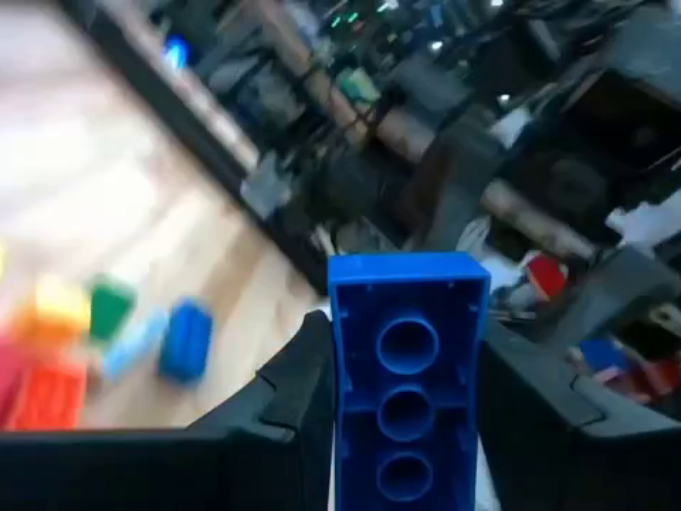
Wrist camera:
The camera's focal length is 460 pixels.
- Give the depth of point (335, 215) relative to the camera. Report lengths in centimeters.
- Approximately 60.8 cm.
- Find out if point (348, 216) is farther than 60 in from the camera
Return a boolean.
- False
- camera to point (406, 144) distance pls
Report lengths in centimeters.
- Approximately 21.3 cm.
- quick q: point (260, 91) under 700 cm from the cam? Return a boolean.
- True
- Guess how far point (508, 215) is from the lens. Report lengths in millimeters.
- Approximately 209 mm.
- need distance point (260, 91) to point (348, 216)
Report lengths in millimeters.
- Approximately 2823 mm.
